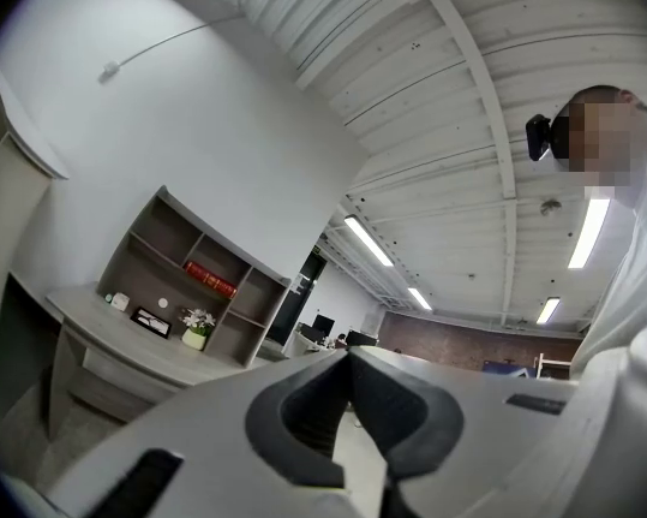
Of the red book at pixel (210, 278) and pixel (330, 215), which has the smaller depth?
Pretty sure it's the red book at pixel (210, 278).
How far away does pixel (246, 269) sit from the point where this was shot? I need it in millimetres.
It's 1063 mm away.
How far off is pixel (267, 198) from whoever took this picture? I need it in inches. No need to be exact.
Its depth is about 46 in.
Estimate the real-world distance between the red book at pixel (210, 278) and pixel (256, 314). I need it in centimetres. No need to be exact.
My estimate is 40 cm.
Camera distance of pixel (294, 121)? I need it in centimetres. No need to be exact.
Its depth is about 126 cm.
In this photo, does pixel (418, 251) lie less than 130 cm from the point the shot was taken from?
no
